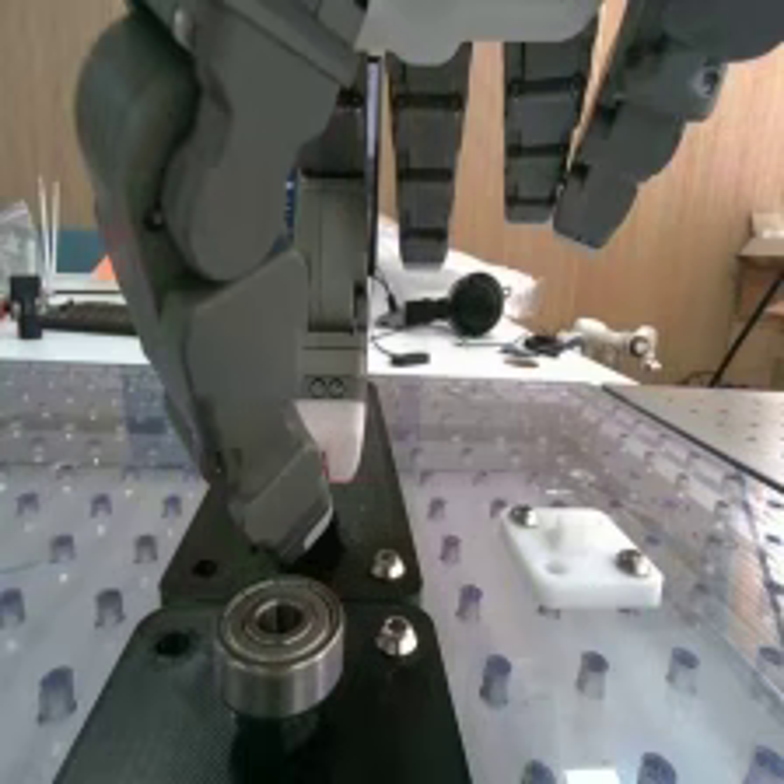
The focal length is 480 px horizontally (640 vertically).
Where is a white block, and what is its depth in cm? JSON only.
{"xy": [582, 558], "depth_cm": 14.6}
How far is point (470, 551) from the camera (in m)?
0.160
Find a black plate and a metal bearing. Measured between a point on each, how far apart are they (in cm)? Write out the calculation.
Black plate: pixel (418, 691), depth ≈ 9.8 cm
Metal bearing: pixel (281, 645), depth ≈ 8.1 cm
Offset across the image ≈ 2.8 cm
Depth offset = 9.8 − 8.1 = 1.7 cm
Total distance = √(offset across the image² + depth offset²) = √(2.8² + 1.7²) = 3.3 cm
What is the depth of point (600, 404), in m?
0.333
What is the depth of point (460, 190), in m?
2.457
